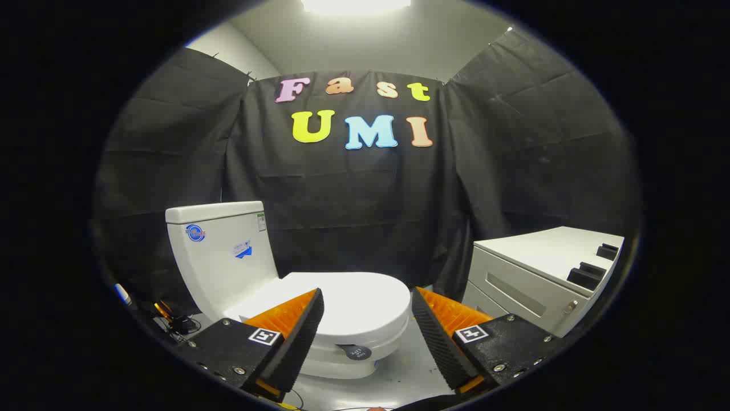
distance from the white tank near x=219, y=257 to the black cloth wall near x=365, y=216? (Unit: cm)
I get 88.7cm.
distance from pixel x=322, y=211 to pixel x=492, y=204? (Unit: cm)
I get 98.8cm.
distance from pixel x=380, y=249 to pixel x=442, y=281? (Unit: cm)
I get 49.3cm.
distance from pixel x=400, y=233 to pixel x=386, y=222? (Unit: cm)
I get 12.0cm.
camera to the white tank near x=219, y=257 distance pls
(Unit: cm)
Approximately 34.1cm.
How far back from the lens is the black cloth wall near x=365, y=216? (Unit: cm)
115.2cm.
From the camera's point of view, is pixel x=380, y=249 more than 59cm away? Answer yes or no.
yes
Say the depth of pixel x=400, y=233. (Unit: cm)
117.1cm.
